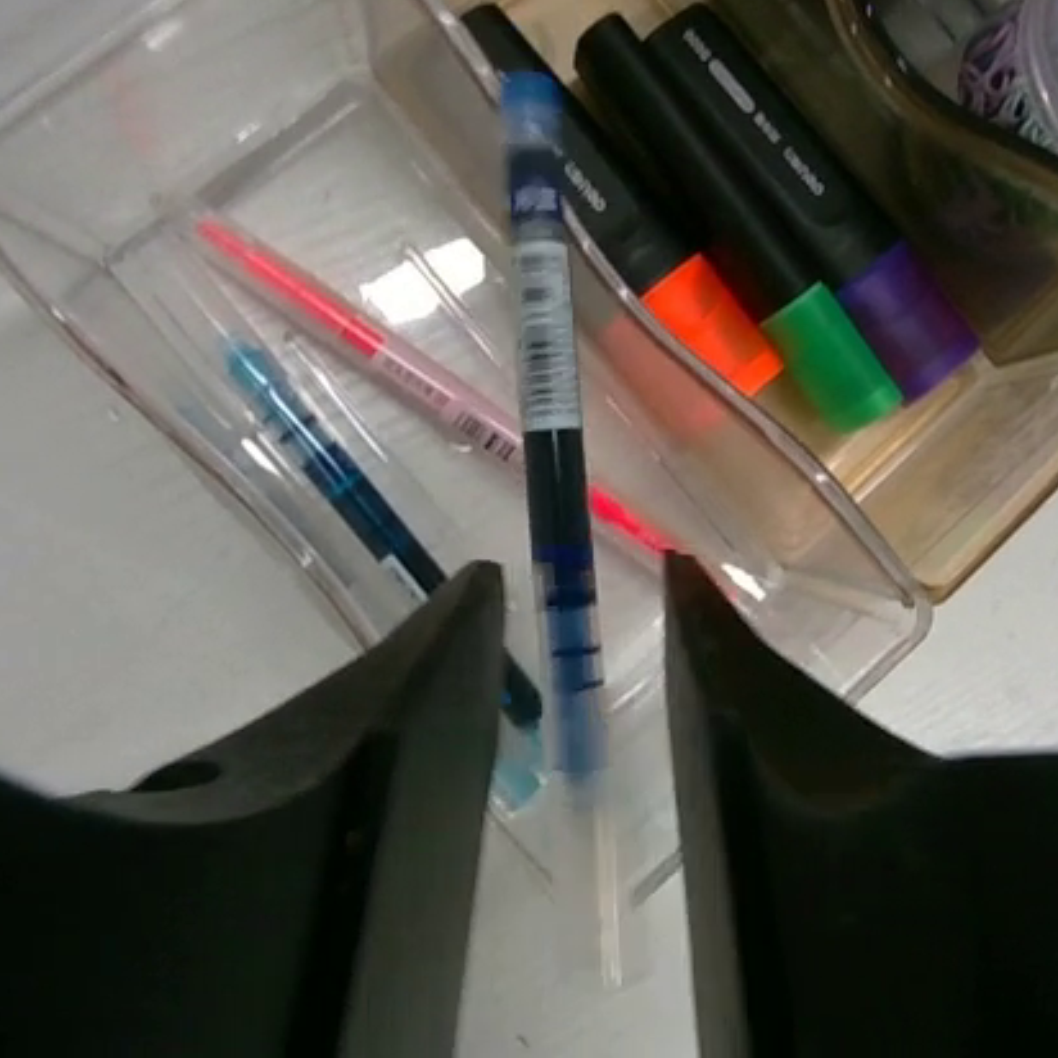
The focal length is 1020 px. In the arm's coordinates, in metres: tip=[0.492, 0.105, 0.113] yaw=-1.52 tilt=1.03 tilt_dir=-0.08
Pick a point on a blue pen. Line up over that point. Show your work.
Blue pen: pixel (332, 468)
Where the gripper would land: (521, 585)
Error right in the picture ≈ -0.042 m
Error up in the picture ≈ 0.025 m
Picture right, in the arm's axes = (cos(yaw), sin(yaw)) = (cos(-1.52), sin(-1.52)) = (0.051, -0.999)
Picture up, in the arm's axes = (-sin(yaw), cos(yaw)) = (0.999, 0.051)
Move = error right × picture right + error up × picture up = -0.042 × (0.051, -0.999) + 0.025 × (0.999, 0.051) = (0.023, 0.043) m
Target = tip + move = (0.492, 0.105) + (0.023, 0.043) = (0.515, 0.148) m
Length of the move = √(0.023² + 0.043²) = 0.049 m
Lined up to begin with (within 0.02 m)? 0.049 ≥ 0.02, so no
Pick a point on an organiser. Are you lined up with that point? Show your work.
Organiser: pixel (258, 101)
Where the gripper would land: (521, 585)
Error right in the picture ≈ -0.060 m
Error up in the picture ≈ 0.106 m
Picture right, in the arm's axes = (cos(yaw), sin(yaw)) = (cos(-1.52), sin(-1.52)) = (0.051, -0.999)
Picture up, in the arm's axes = (-sin(yaw), cos(yaw)) = (0.999, 0.051)
Move = error right × picture right + error up × picture up = -0.060 × (0.051, -0.999) + 0.106 × (0.999, 0.051) = (0.103, 0.065) m
Target = tip + move = (0.492, 0.105) + (0.103, 0.065) = (0.595, 0.170) m
Length of the move = √(0.103² + 0.065²) = 0.122 m
Lined up (within 0.02 m)? 0.122 ≥ 0.02, so no
